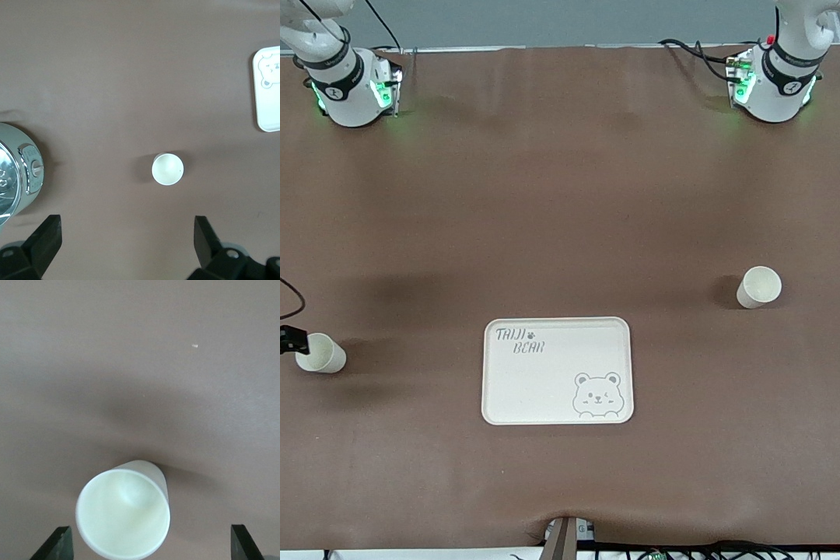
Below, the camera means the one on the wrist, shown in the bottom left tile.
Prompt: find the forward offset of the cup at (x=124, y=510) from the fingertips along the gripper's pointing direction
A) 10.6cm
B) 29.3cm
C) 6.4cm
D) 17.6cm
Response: A

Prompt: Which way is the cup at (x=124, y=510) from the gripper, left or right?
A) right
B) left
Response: B

